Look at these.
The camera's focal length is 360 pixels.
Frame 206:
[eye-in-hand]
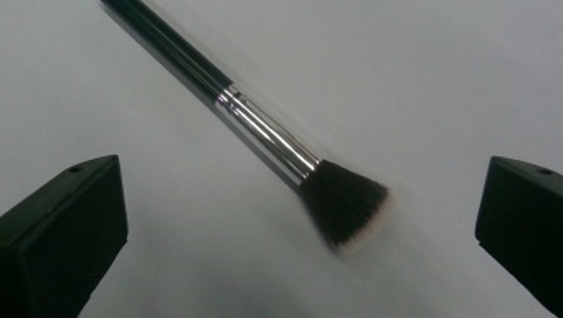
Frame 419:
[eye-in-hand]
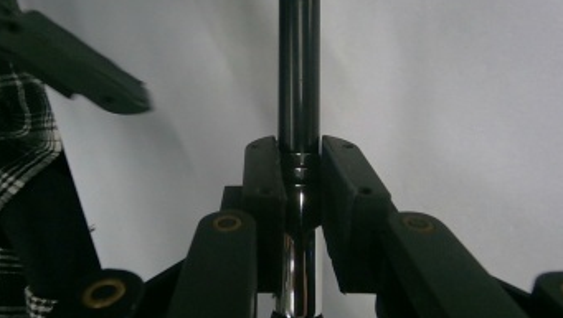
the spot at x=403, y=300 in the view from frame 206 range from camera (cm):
13.9
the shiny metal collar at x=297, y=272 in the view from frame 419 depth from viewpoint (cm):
9.1
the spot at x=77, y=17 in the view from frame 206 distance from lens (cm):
15.3
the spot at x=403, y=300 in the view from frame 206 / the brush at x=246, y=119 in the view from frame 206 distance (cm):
9.2
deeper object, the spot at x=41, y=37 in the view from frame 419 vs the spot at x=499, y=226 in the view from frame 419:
spot at x=499, y=226 in the view from frame 419
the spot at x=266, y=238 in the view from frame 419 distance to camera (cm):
7.5
